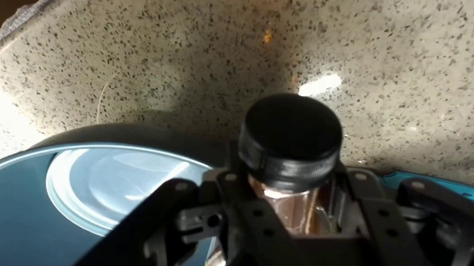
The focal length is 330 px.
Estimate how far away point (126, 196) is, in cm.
38.0
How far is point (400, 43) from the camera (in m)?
0.26
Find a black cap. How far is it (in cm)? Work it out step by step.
Pixel: (290, 137)
Edge pixels: (241, 131), (339, 154)
Size in pixels = √((339 − 241)² + (154 − 131)²) = 101 px
Actual size ≈ 3.8 cm
Distance = focal length × actual size ÷ size in pixels = 330 × 3.8 ÷ 101 = 12.4 cm
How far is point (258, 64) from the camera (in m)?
0.29
